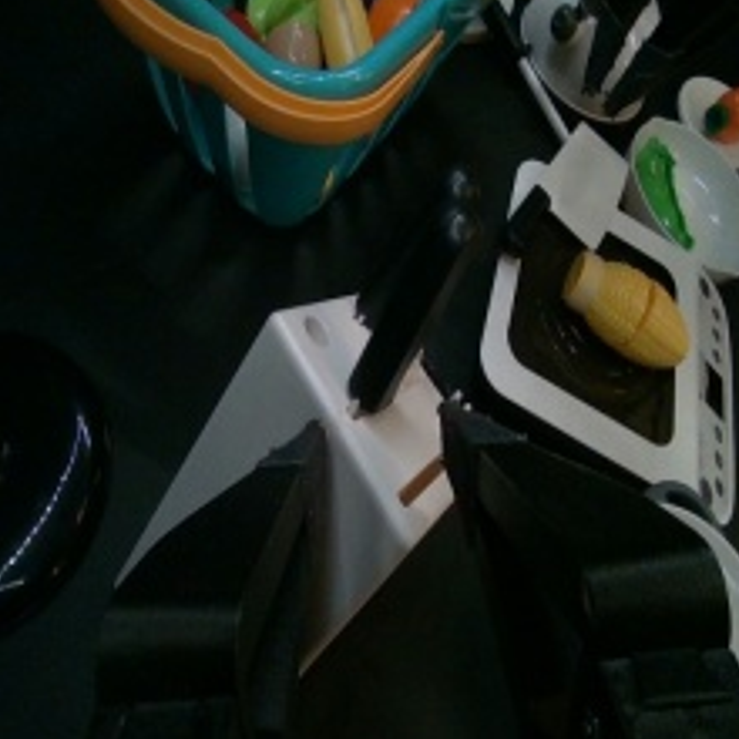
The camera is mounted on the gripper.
- nearest pick (the surface at (236, 48), the surface at (545, 58)): surface at (236, 48)
- camera range to the surface at (636, 592) (inches): 2.4
- proximity winner the surface at (502, 713) vs the surface at (226, 58): surface at (226, 58)
